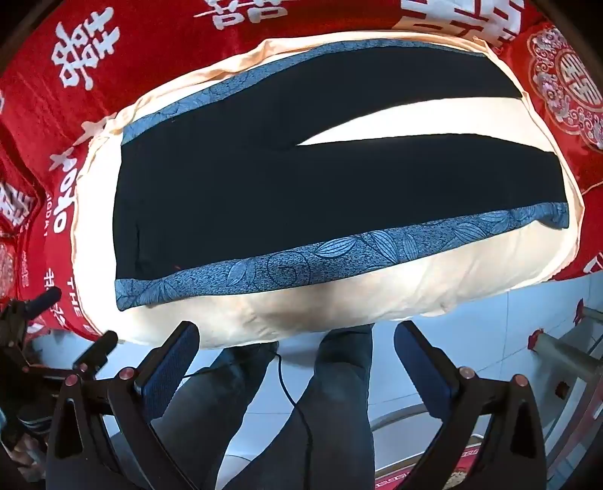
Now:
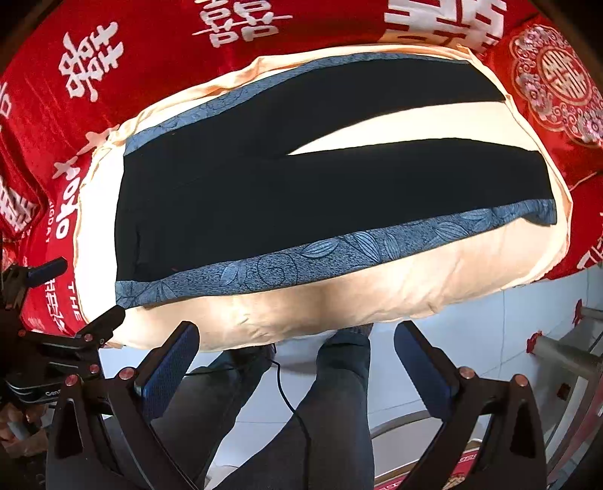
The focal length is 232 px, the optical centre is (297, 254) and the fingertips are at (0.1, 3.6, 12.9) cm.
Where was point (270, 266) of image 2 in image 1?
[280, 265]
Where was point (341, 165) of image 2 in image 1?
[352, 159]
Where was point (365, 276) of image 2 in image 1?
[380, 277]
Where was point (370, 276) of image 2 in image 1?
[386, 276]
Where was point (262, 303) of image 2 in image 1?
[271, 303]
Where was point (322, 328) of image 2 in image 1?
[331, 327]
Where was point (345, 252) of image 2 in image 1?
[361, 252]
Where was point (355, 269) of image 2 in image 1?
[372, 270]
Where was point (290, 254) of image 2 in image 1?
[302, 253]
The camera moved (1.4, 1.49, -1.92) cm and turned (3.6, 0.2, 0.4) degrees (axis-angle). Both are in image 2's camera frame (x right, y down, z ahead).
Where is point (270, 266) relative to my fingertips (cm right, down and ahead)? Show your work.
Same point in image 1: (280, 265)
Lens distortion: small
With the camera's turn undone = (280, 265) rotated by (-3.6, -0.2, -0.4) degrees = (279, 280)
Parallax in y = 280 - 266 = 14 px
Pixels from centre = 280 - 254 = 26 px
Depth = (focal length × move down - pixels from centre × move ahead) / parallax = (232 × 1.49 - 26 × (-1.92)) / 14 = (345.68 - (-49.92)) / 14 = 395.6 / 14 = 28.3 cm
Right of the camera = (x - centre x) × depth / focal length = (270 - 297) × 28.3 / 232 = -3.3 cm
Down from the camera = (y - centre y) × depth / focal length = (266 - 254) × 28.3 / 232 = 1.5 cm
From the fingertips = (right, down, depth) - fingertips = (-3.3, 1.5, 28.3) - (0.1, 3.6, 12.9) = (-3.4, -2.1, 15.4) cm
Between the fingers? no
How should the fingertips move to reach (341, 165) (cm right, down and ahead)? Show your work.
Same point in image 1: (352, 159)
Lens distortion: too large to triangulate
Estimated depth ≈ 26.9 cm
Right of the camera ≈ 5.5 cm
Down from the camera ≈ -11.0 cm
From the fingertips = (right, down, depth) - fingertips = (5.5, -11.0, 26.9) - (0.1, 3.6, 12.9) = (5.4, -14.6, 14.0) cm
Between the fingers? no
